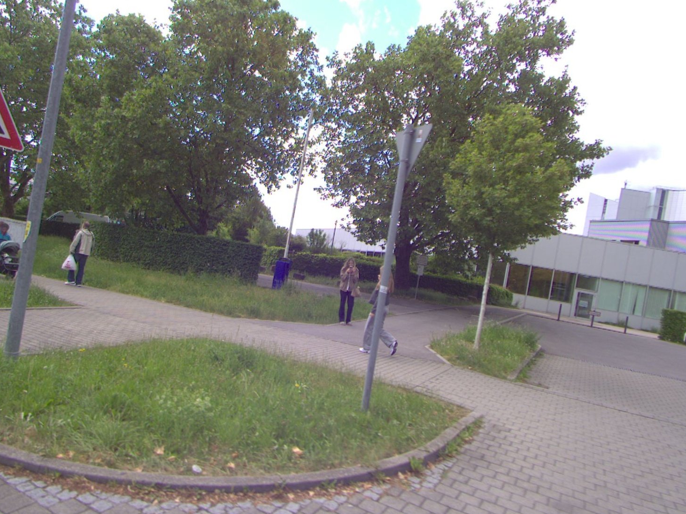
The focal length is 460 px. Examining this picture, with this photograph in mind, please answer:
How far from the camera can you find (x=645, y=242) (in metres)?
43.8

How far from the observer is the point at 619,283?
1402 inches

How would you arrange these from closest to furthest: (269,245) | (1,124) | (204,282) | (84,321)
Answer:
1. (1,124)
2. (84,321)
3. (204,282)
4. (269,245)

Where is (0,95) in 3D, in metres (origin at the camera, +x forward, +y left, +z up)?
(4.03, 3.09, 1.41)

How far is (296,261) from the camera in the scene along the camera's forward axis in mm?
30572

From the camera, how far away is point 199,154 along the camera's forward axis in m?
19.6

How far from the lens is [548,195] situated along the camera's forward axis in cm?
1008

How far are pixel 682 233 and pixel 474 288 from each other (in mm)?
25016

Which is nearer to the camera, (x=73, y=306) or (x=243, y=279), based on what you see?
(x=73, y=306)

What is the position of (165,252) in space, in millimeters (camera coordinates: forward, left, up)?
(18097, 7099, 194)

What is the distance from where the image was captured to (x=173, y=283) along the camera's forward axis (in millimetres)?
14105

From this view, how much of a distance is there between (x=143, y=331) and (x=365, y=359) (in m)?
3.79

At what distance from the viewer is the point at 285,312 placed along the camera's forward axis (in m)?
11.6

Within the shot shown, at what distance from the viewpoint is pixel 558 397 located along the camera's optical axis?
739 cm

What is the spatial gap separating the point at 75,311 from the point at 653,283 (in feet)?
126

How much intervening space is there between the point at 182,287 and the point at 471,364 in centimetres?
856

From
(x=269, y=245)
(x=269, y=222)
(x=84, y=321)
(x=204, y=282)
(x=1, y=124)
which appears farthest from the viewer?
(x=269, y=222)

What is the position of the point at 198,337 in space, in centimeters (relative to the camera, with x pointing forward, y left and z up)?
(745, 238, -129)

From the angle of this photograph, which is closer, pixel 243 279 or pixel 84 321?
pixel 84 321

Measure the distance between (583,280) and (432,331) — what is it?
98.2ft

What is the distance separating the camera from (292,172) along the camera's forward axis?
27.6 metres

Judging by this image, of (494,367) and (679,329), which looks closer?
(494,367)

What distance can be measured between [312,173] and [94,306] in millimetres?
19624
